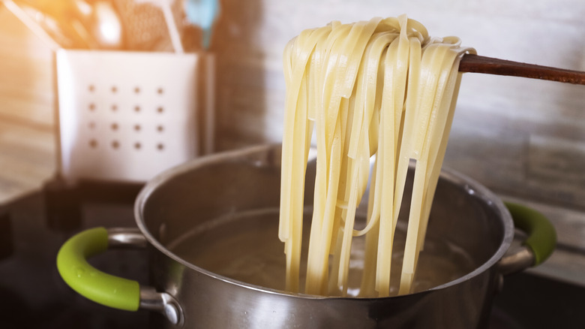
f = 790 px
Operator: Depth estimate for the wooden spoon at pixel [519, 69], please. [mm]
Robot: That's 425 millimetres.
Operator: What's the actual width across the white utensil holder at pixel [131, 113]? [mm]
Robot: Approximately 113 millimetres.
